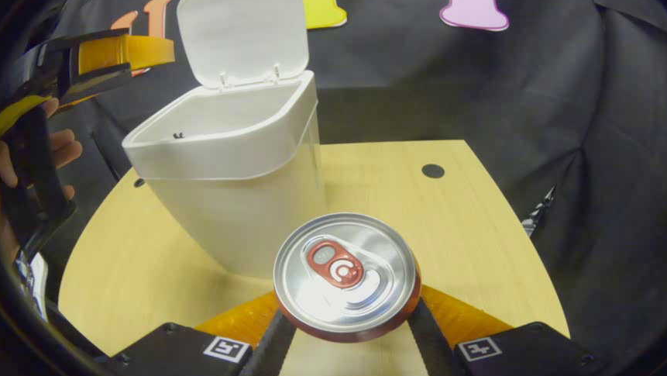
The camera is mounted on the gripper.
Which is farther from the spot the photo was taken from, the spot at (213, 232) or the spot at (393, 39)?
The spot at (393, 39).
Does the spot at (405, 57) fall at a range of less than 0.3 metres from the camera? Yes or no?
No.
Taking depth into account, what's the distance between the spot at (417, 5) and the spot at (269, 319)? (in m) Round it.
0.61 metres.
